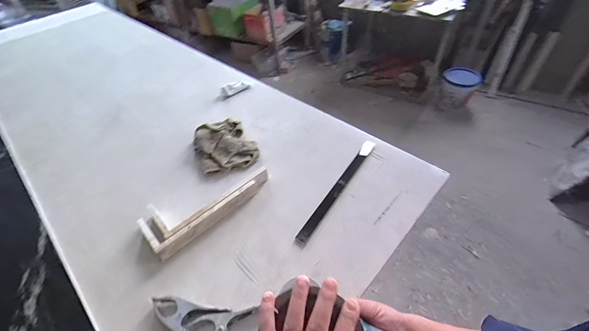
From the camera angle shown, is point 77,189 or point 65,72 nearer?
point 77,189

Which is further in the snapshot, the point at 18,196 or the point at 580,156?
the point at 580,156

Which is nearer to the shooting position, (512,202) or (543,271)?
(543,271)

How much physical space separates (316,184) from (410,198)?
0.841ft

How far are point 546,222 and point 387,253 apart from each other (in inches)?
62.42

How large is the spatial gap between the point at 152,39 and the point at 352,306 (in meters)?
1.746

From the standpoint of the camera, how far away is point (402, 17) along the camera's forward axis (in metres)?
2.084

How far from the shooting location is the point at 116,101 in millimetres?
1157

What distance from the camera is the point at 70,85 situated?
128.1 cm

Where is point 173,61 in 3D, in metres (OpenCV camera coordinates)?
(-0.583, -0.500, 1.348)

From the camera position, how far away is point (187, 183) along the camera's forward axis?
828 millimetres

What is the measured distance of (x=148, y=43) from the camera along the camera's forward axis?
5.031 feet

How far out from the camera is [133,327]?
22.34 inches

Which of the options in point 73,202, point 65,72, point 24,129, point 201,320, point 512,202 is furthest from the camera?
point 512,202

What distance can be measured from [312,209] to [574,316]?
56.55 inches

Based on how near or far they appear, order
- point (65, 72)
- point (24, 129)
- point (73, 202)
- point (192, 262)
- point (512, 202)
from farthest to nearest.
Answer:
1. point (512, 202)
2. point (65, 72)
3. point (24, 129)
4. point (73, 202)
5. point (192, 262)

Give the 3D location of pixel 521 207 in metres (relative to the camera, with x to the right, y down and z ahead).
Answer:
(1.398, 0.256, 1.726)

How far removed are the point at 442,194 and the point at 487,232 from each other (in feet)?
1.019

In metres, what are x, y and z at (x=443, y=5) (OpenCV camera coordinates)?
(1.132, -1.217, 2.126)

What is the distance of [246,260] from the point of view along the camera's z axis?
0.660 metres

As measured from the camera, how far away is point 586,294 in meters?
1.342

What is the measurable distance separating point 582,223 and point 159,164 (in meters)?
2.171

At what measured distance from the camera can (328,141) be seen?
938 millimetres
